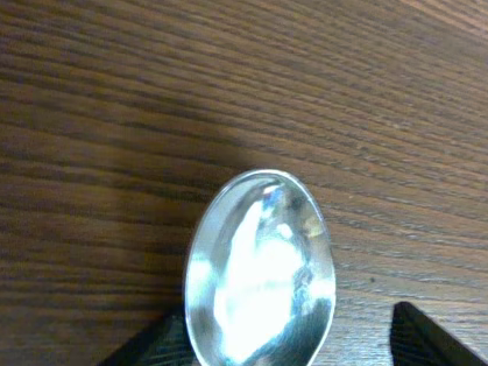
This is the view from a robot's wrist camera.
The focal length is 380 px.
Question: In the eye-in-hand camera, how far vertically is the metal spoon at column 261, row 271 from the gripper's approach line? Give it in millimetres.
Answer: up 13 millimetres

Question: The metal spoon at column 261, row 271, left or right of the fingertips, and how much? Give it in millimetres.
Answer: left 7 millimetres

